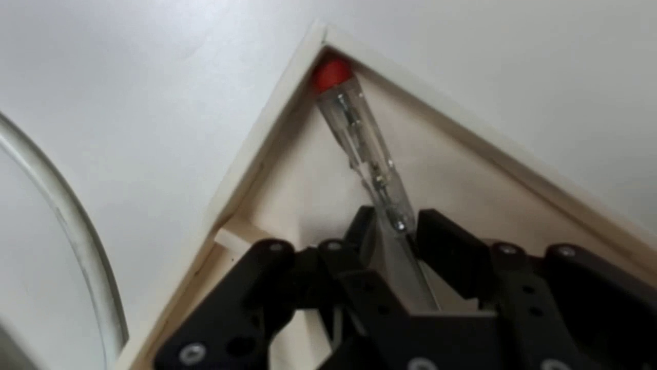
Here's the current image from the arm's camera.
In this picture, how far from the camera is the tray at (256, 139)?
Roughly 15.9 cm from the viewpoint.

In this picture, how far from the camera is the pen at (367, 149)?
Roughly 15.8 cm from the viewpoint.

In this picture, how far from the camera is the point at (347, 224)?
Roughly 17.0 cm from the viewpoint.

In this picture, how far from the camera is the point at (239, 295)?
Roughly 9.8 cm from the viewpoint.

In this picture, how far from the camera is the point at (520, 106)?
Roughly 16.4 cm from the viewpoint.

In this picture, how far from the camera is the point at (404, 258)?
Roughly 12.0 cm from the viewpoint.

